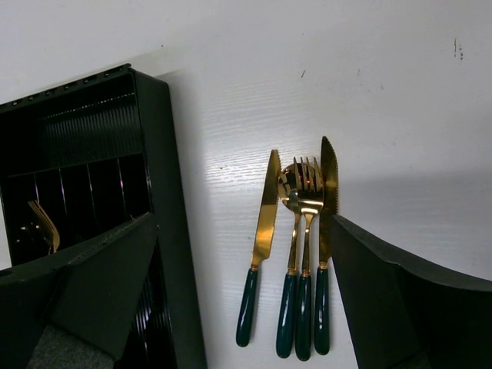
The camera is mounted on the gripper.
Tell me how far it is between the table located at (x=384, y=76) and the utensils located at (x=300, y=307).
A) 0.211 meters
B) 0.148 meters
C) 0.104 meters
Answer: A)
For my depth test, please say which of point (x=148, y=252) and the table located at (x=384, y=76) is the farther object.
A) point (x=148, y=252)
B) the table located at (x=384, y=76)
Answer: B)
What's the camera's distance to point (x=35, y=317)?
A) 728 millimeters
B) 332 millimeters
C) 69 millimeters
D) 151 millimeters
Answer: C)
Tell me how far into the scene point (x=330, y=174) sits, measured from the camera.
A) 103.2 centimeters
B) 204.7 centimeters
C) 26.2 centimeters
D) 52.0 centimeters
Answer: C)
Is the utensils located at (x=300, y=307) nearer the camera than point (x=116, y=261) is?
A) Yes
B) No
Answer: B)
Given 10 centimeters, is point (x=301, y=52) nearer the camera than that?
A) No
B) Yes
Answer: A)
